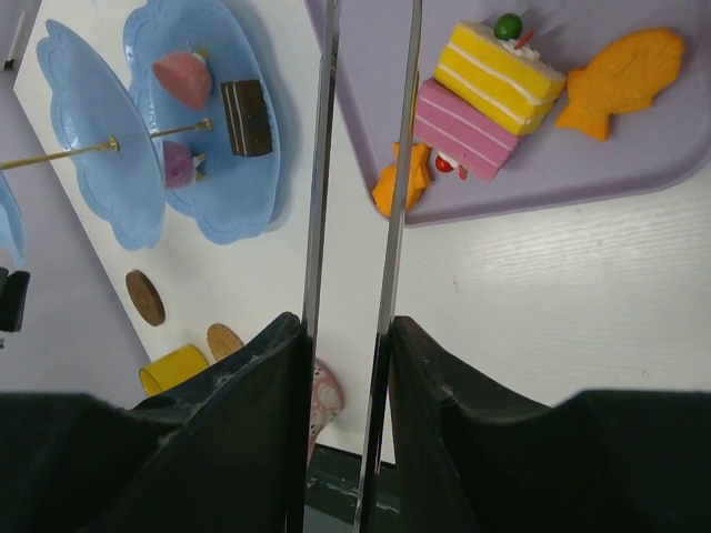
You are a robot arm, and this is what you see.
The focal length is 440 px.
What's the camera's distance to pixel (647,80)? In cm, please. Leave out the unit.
20.1
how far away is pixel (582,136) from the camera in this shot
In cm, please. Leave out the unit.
24.1
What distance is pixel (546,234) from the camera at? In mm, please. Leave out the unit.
280
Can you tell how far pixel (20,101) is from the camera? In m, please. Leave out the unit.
0.821
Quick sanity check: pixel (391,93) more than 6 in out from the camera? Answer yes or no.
Yes.
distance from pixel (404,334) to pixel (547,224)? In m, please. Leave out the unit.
0.203
